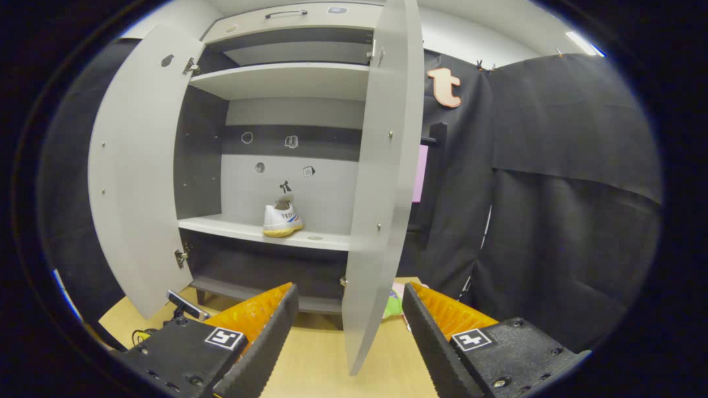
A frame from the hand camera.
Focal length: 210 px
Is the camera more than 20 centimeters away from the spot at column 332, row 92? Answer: Yep
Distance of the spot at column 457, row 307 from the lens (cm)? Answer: 9.5
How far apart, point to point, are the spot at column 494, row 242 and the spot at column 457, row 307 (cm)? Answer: 108.1
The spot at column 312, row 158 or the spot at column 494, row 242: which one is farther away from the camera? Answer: spot at column 494, row 242
